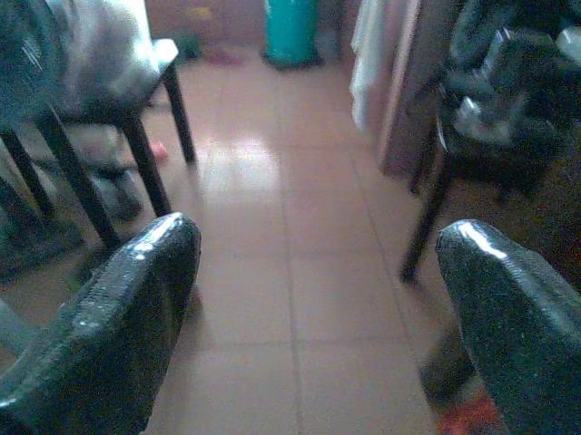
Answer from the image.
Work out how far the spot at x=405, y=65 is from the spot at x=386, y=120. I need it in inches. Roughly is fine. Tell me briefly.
Approximately 8 inches.
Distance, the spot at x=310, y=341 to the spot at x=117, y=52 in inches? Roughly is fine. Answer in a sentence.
I'd say 32 inches.
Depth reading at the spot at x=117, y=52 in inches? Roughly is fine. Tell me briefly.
Maybe 34 inches.
